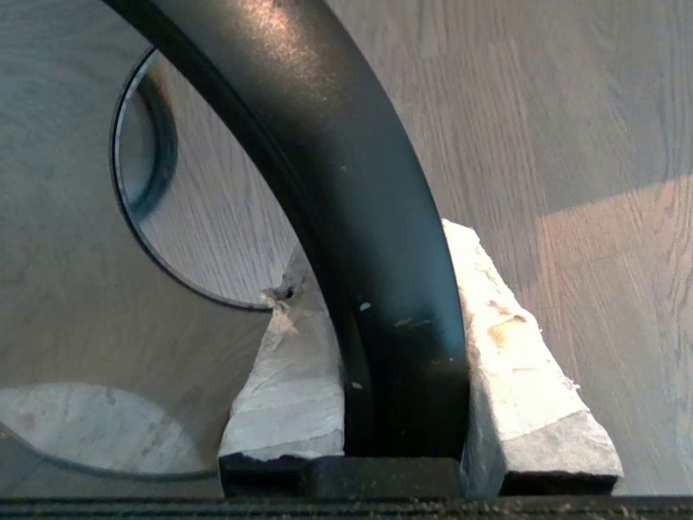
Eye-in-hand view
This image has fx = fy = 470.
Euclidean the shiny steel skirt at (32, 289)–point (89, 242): 8.9 centimetres
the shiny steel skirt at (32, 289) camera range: 56.2 centimetres
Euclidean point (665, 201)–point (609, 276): 14.1 centimetres
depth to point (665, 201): 67.1 centimetres
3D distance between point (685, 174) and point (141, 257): 76.5 centimetres
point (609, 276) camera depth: 65.9 centimetres
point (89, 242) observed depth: 56.5 centimetres
